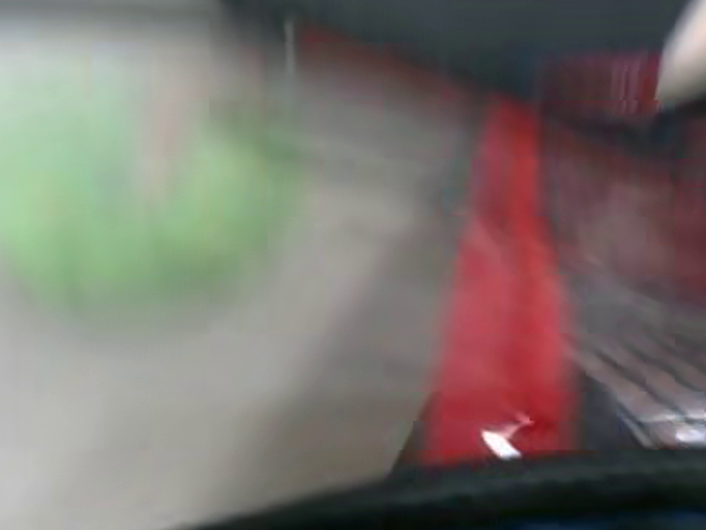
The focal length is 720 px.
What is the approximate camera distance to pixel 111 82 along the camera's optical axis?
0.774 ft

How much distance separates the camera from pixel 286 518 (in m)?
0.082

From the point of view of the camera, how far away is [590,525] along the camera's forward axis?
2.96 inches

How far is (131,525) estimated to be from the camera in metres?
0.149

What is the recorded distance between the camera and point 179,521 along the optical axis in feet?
0.484

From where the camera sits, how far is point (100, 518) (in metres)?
0.151

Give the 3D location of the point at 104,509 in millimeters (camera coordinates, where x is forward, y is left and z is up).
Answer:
(152, 51, -51)

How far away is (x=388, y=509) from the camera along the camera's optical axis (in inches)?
3.04

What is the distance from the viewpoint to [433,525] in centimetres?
7.5

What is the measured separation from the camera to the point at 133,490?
154mm
